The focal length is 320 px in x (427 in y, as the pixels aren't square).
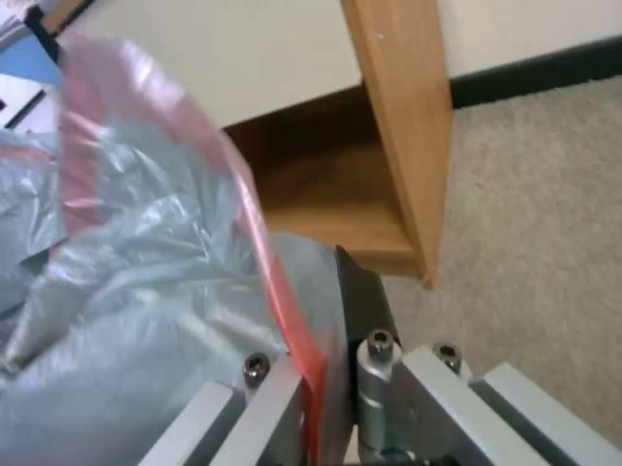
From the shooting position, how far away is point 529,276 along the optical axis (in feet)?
1.406

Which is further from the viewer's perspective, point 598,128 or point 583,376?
point 598,128

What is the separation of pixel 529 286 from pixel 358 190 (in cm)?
27.0

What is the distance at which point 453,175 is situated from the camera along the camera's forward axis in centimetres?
56.6

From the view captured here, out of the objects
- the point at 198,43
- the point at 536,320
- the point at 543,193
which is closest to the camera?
the point at 198,43

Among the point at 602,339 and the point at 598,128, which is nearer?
the point at 602,339

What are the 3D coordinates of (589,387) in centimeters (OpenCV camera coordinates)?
(30.4, 12.6, 34.5)

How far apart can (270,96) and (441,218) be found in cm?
33.0

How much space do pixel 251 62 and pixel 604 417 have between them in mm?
459

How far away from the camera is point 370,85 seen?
0.983 feet

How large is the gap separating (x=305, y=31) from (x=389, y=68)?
0.311 feet

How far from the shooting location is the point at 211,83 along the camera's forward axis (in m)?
0.356

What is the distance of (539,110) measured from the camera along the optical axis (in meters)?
0.553

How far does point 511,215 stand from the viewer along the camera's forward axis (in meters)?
0.483

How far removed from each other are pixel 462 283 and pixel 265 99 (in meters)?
0.339

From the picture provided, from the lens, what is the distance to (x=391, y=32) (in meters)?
0.327

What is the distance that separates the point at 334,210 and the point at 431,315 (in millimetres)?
202

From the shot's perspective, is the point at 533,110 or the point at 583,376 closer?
the point at 583,376

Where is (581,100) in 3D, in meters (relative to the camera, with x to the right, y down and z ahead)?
(0.449, -0.168, 0.525)

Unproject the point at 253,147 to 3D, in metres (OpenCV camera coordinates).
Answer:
(-0.132, -0.145, 0.705)

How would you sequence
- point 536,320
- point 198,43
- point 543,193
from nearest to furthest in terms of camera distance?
point 198,43
point 536,320
point 543,193

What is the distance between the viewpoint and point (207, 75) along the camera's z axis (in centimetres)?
34.9

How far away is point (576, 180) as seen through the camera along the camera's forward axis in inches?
18.30
